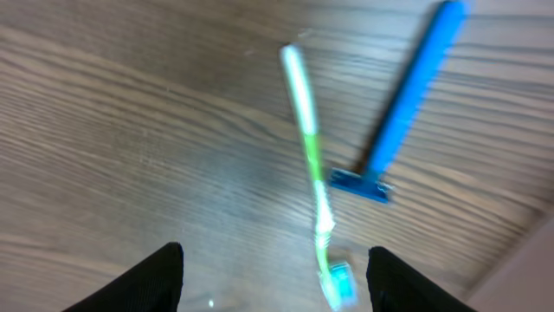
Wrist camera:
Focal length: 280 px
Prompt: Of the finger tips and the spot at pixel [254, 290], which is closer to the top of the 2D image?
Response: the finger tips

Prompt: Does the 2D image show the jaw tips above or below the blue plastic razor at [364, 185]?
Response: below

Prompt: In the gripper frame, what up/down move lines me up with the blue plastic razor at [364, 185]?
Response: down 1.0in

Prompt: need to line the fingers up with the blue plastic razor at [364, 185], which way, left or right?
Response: right

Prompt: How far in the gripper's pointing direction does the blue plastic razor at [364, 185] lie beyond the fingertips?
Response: 3.4in

